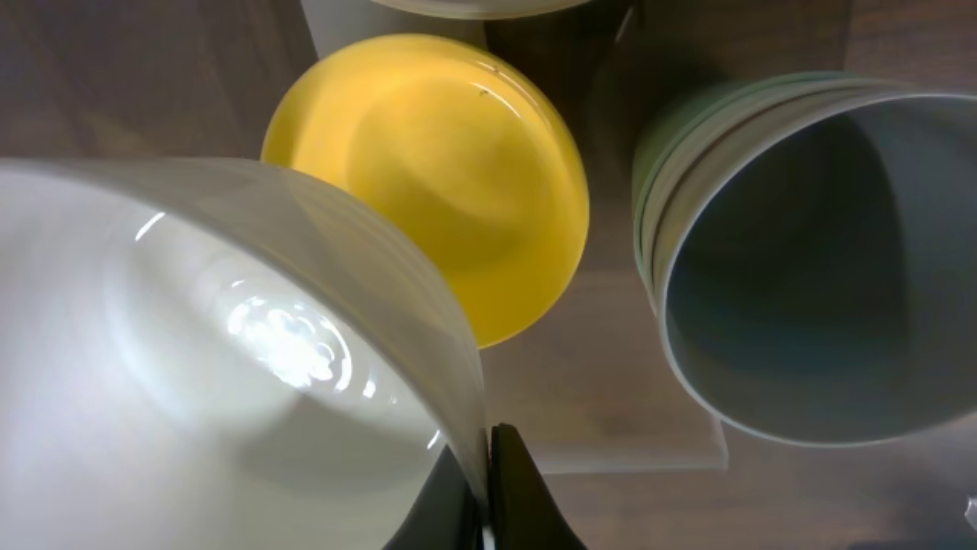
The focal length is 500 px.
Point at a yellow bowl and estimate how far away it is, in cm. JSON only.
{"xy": [444, 170], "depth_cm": 21.9}
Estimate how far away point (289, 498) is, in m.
0.14
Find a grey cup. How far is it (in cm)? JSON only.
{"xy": [825, 275], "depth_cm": 16.0}
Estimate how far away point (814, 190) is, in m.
0.18
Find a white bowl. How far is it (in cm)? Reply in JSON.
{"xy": [200, 352], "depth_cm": 13.1}
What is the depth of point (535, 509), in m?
0.06
